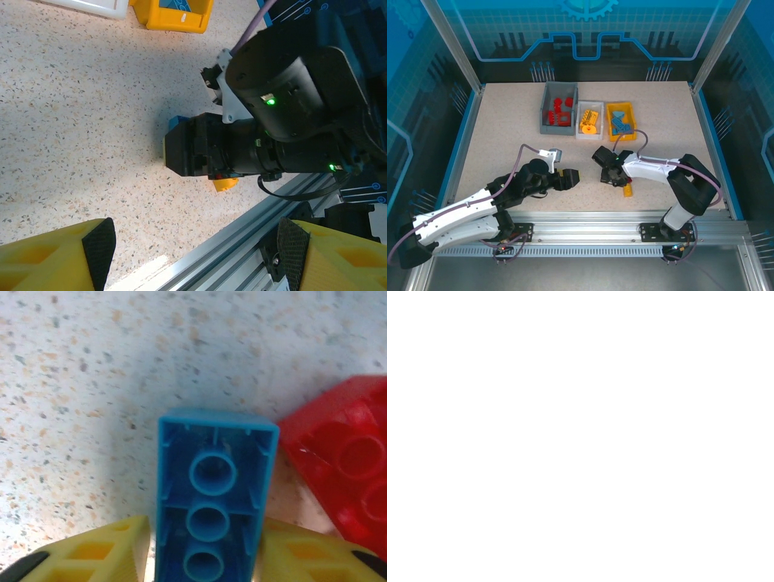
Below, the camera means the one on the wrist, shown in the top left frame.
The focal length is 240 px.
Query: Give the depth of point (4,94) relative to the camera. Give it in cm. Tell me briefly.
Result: Somewhere near 21.8 centimetres.
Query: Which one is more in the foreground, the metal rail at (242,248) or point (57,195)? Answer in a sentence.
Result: Point (57,195) is nearer the lens.
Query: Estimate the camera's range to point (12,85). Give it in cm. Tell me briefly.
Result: Looks like 22.4 centimetres.
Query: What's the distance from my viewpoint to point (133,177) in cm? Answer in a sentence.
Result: Point (133,177) sits about 27.7 centimetres away.
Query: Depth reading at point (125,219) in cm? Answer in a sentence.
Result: Point (125,219) sits about 25.7 centimetres away.
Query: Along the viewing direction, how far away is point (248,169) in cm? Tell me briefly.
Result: 22.9 centimetres.
